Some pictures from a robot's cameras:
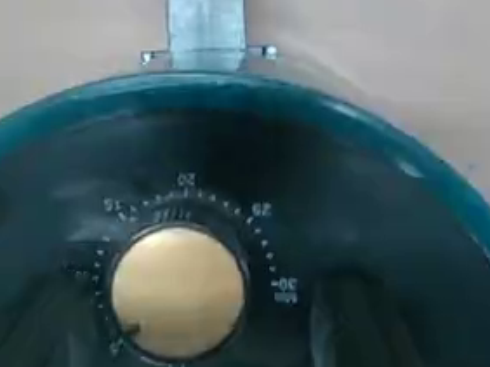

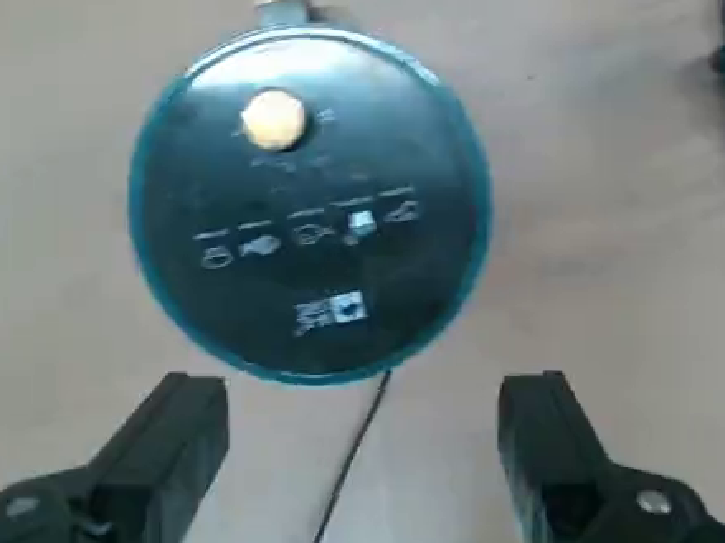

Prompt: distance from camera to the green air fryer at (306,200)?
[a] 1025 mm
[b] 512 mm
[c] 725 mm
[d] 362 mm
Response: d

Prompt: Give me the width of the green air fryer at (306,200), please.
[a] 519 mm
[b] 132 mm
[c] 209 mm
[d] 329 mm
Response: c

